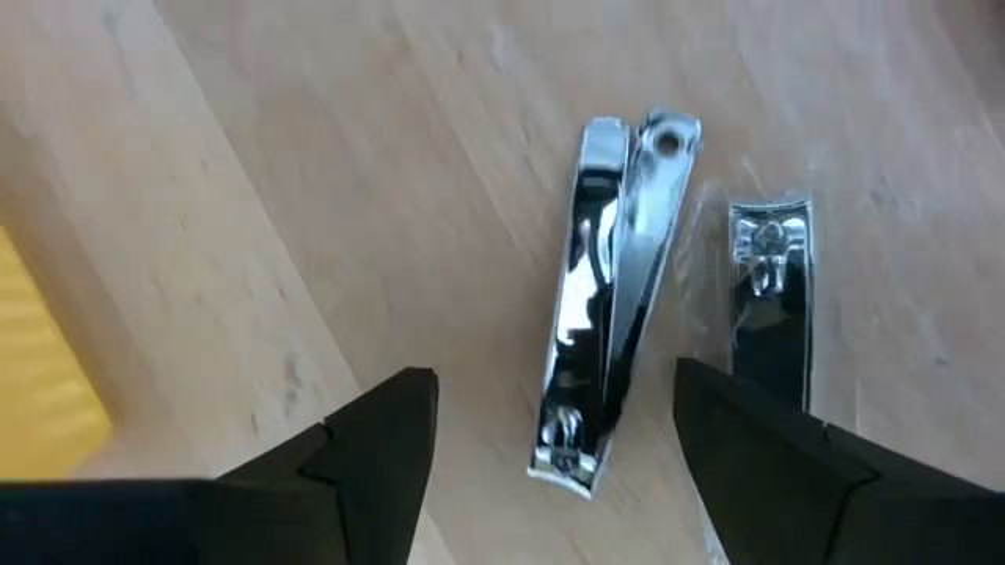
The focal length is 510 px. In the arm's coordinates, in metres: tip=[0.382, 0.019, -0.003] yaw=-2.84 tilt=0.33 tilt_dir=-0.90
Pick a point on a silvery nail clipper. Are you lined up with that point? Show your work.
Silvery nail clipper: pixel (605, 298)
Where the gripper would land: (553, 376)
Offset right in the image ≈ 0.010 m
Offset up in the image ≈ 0.017 m
Image right, in the arm's axes = (cos(yaw), sin(yaw)) = (cos(-2.84), sin(-2.84)) = (-0.955, -0.297)
Image up, in the arm's axes = (-sin(yaw), cos(yaw)) = (0.297, -0.955)
Move = offset right × image right + offset up × image up = 0.010 × (-0.955, -0.297) + 0.017 × (0.297, -0.955) = (-0.005, -0.019) m
New position = tip + move = (0.382, 0.019) + (-0.005, -0.019) = (0.377, 0.000) m
Length of the move = √((-0.005)² + (-0.019)²) = 0.01965 m
Lined up (within 0.02 m)? 0.01965 < 0.02, so yes
